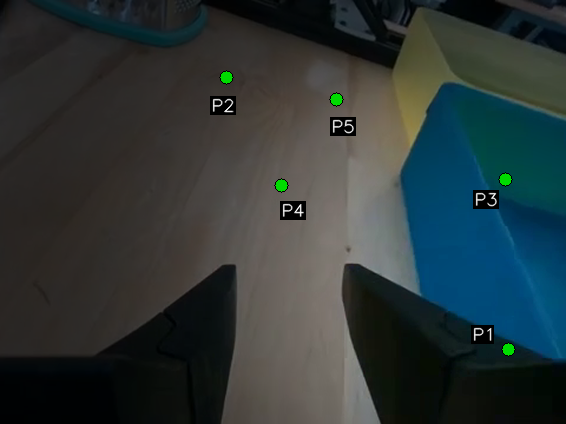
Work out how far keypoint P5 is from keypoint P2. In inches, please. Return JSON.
{"estimate_in": 4.0}
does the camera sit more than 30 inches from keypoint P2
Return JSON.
{"estimate": false}
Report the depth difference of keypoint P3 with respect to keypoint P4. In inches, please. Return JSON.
{"estimate_in": 2.3}
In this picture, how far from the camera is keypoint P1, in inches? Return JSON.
{"estimate_in": 2.5}
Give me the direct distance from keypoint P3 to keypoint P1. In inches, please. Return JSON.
{"estimate_in": 10.8}
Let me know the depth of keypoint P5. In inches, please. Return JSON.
{"estimate_in": 13.8}
